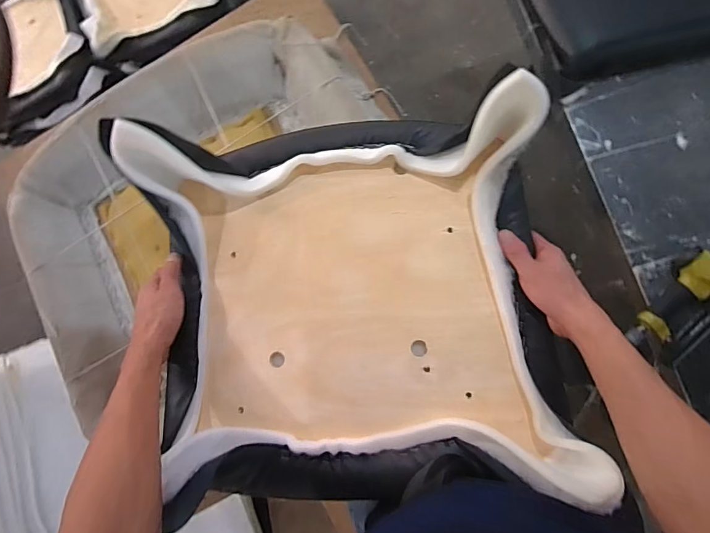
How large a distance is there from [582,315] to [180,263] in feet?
1.51

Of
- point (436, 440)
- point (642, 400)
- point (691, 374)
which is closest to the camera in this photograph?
point (642, 400)

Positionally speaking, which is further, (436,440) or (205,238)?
(205,238)

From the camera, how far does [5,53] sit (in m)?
0.23

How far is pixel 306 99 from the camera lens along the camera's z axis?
66.5cm

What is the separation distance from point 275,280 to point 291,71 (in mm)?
319

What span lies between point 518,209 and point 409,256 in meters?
0.14

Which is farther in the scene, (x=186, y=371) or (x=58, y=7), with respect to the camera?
(x=58, y=7)

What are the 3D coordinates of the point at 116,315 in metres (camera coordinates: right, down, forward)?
(-0.372, 0.077, 0.691)

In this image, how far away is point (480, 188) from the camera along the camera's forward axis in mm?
519

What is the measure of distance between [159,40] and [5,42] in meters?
1.43

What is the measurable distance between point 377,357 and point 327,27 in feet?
1.65

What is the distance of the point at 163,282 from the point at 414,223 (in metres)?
0.31

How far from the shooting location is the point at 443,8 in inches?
73.15

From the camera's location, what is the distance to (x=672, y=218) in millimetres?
904

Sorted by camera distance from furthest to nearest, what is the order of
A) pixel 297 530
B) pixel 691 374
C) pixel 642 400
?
pixel 297 530, pixel 691 374, pixel 642 400

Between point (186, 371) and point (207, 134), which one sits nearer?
point (186, 371)

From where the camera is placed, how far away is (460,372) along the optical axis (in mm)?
513

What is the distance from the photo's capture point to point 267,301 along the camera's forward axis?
21.61 inches

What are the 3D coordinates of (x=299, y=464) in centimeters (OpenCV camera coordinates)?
(-6.4, 23.1, 51.7)

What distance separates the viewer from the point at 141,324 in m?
0.52

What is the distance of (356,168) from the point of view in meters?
0.56

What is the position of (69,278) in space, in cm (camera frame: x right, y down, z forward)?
(-42.2, 1.8, 65.6)
